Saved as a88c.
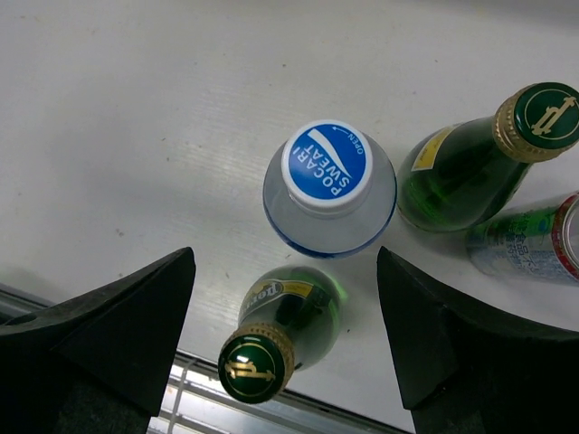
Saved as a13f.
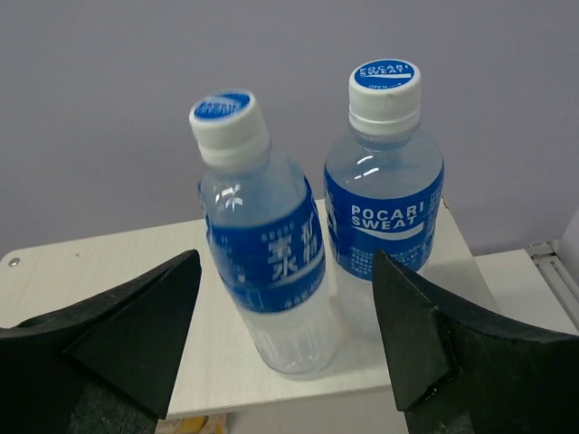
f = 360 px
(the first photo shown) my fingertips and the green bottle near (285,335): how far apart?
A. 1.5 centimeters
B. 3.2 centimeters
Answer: B
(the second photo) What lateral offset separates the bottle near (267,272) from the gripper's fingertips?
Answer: Left 0.9 centimeters
